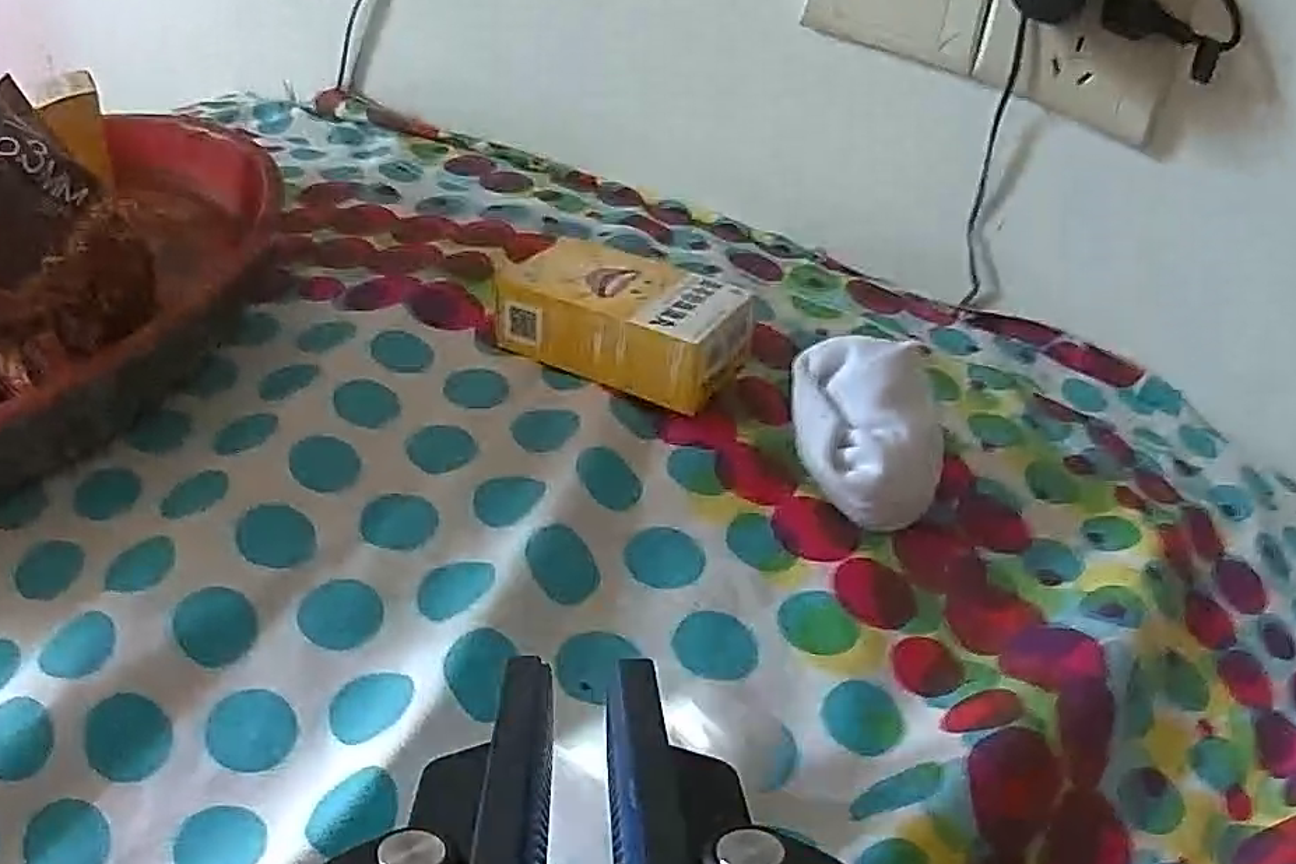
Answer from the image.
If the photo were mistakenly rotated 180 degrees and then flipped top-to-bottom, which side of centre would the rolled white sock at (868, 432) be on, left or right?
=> left
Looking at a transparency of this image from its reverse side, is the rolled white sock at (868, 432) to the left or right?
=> left
